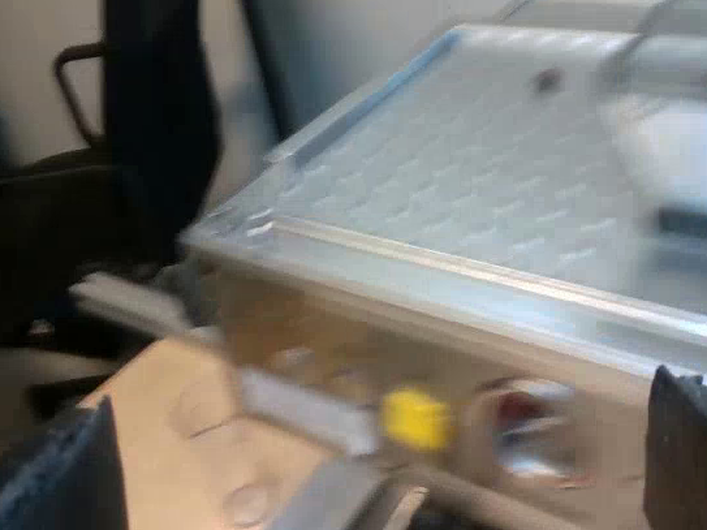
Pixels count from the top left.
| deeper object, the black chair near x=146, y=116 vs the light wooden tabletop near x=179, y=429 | The black chair |
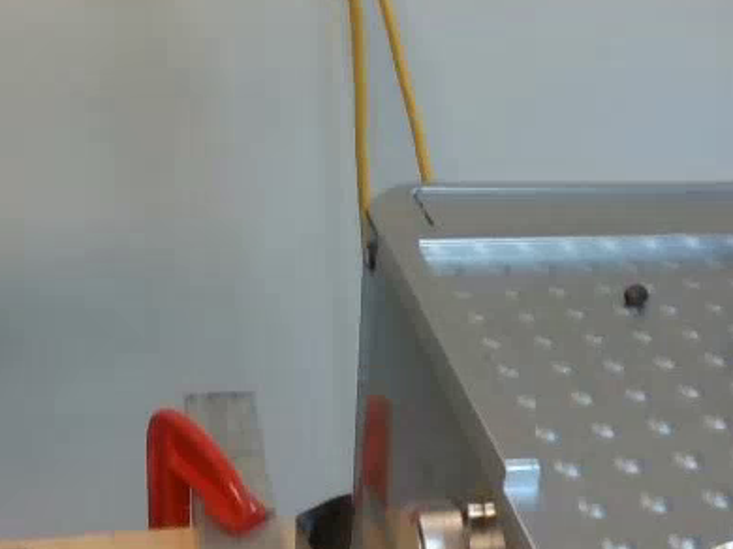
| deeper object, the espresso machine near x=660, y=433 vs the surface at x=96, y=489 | The surface at x=96, y=489 |
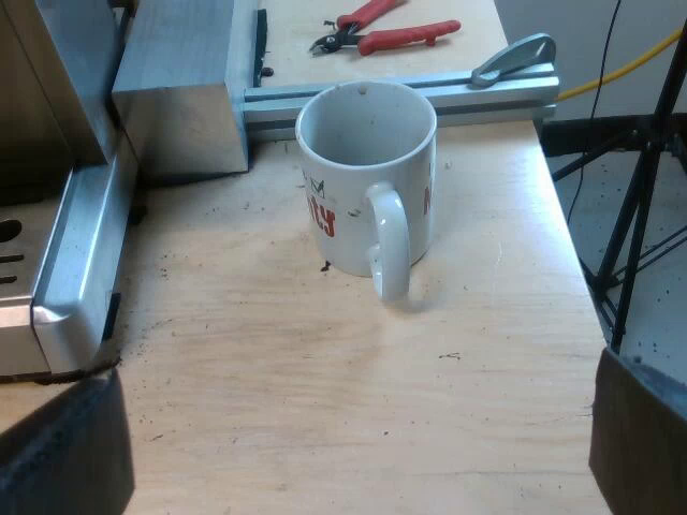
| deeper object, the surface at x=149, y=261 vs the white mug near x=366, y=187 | The surface at x=149, y=261 |
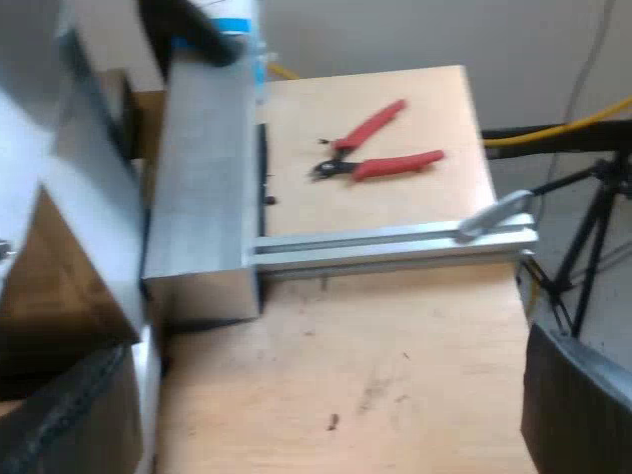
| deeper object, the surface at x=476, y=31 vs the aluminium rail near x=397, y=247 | The surface at x=476, y=31 |
